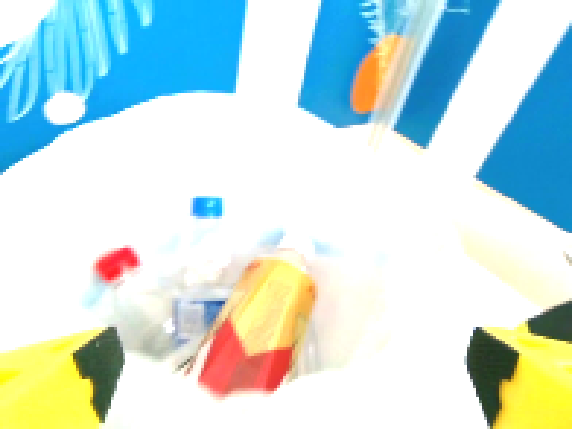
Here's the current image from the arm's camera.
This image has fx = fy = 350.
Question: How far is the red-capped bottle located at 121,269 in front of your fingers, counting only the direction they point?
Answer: 15.9 cm

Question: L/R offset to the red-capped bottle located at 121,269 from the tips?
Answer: Left: 13.3 cm

